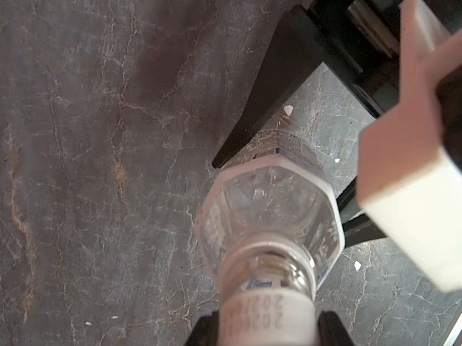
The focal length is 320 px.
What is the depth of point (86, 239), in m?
0.318
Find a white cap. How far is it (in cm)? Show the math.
Position in the image: (269, 331)
Edge pixels: (218, 339), (318, 339)
Span in pixels = 318 - 218 = 100 px
Real span ~ 2.5 cm
Distance from the camera = focal length * real span / span in pixels = 320 * 2.5 / 100 = 8.0 cm
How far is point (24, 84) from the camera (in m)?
0.293
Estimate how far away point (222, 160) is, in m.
0.157
